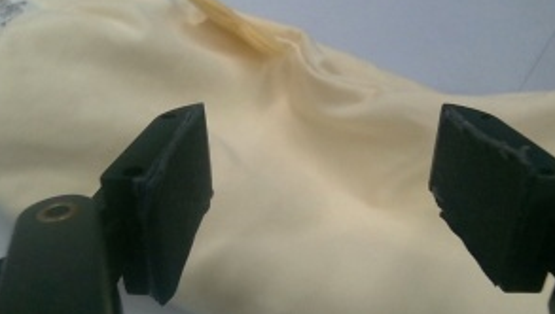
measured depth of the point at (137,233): 81 millimeters
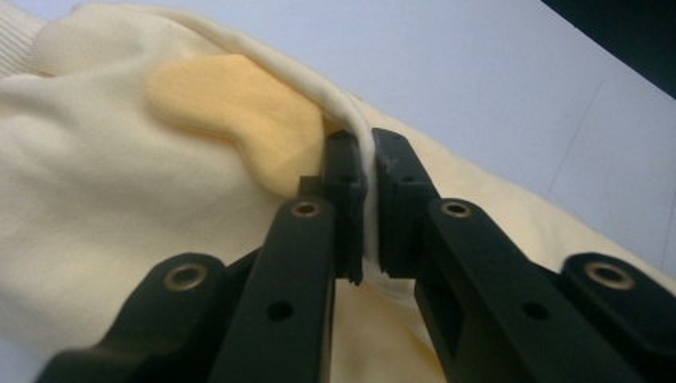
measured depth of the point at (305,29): 241 millimeters
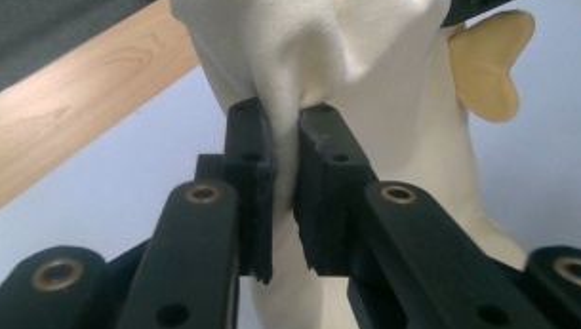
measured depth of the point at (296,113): 109 millimeters
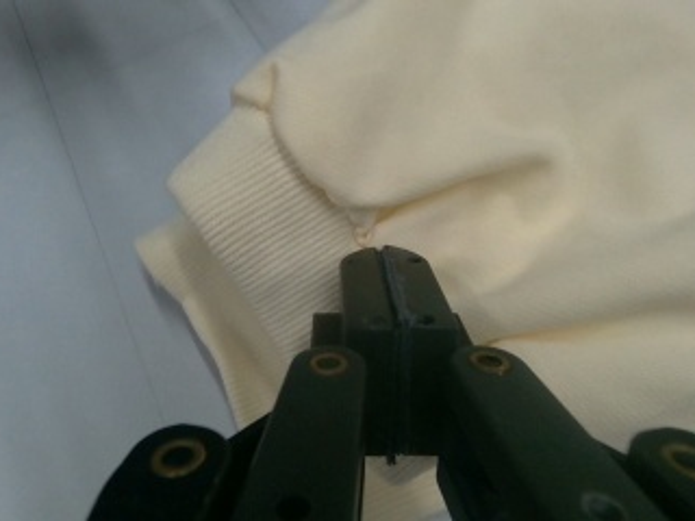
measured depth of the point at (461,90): 137 millimeters
